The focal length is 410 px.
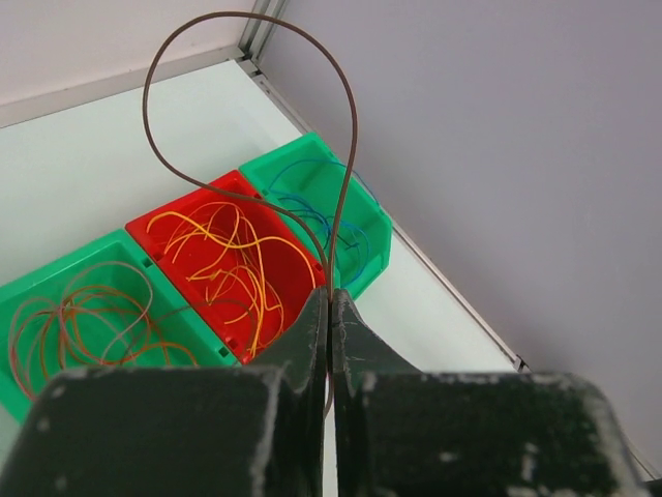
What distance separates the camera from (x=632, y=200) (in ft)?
1.56

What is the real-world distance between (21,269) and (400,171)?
1.579 ft

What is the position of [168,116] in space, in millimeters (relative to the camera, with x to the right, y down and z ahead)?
(-196, -159, 473)

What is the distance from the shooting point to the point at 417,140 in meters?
0.58

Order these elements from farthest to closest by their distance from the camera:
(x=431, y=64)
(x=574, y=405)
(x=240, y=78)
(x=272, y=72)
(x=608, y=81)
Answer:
(x=272, y=72), (x=240, y=78), (x=431, y=64), (x=608, y=81), (x=574, y=405)

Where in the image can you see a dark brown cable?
[352,135]

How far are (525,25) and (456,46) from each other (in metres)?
0.08

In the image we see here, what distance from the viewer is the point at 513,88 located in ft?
1.58

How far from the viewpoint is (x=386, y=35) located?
525 mm

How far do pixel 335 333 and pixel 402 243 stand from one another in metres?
0.50

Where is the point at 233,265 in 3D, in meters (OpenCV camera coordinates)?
(-0.106, 0.014, 0.422)

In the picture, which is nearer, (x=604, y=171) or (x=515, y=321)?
(x=604, y=171)

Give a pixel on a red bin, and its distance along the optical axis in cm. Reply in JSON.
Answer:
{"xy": [194, 236], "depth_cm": 41.5}

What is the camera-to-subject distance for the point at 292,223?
39.6 centimetres

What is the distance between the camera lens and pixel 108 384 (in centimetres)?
3.4

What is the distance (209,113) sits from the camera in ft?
1.67

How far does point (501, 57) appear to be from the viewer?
0.47m

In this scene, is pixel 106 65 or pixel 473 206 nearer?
pixel 106 65

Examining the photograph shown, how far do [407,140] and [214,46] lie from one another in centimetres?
30.8
